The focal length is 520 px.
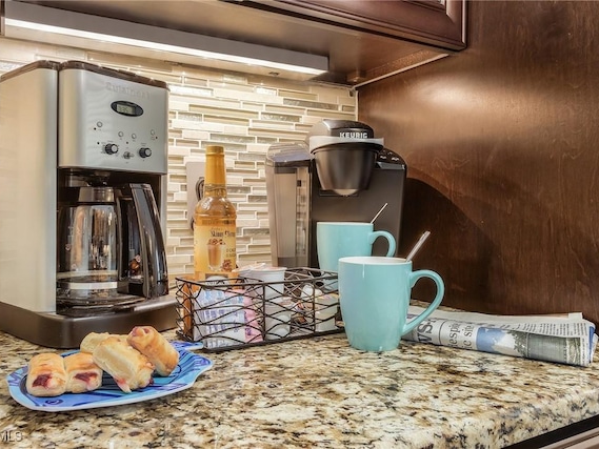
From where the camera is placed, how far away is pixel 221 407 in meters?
0.51

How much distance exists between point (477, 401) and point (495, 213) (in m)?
0.48

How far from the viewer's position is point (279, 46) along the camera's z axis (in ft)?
3.54

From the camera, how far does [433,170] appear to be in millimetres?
1079

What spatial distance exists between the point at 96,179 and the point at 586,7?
790mm

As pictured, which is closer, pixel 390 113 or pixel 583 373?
pixel 583 373

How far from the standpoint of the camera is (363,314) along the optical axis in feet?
2.33

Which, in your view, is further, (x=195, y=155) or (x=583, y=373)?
(x=195, y=155)

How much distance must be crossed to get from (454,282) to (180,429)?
0.70m

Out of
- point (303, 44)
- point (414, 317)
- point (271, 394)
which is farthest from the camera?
point (303, 44)

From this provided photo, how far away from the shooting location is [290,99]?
122 cm

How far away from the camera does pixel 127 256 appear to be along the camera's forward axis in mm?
815

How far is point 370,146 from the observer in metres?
0.92

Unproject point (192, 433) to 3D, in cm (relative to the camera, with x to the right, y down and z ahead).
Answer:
(-9, 18, 45)

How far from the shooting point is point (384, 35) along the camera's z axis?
36.7 inches

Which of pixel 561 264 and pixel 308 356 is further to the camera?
pixel 561 264

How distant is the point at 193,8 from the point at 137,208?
0.36 metres

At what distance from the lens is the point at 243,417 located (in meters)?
0.48

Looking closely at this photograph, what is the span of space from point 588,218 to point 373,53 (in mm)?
536

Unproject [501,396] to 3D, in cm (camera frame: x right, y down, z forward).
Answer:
(21, 18, 55)

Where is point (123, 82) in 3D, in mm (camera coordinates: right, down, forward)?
(-252, -204, 743)

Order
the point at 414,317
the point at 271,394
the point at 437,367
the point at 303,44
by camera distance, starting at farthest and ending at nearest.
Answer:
the point at 303,44 > the point at 414,317 > the point at 437,367 > the point at 271,394

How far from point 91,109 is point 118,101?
1.7 inches
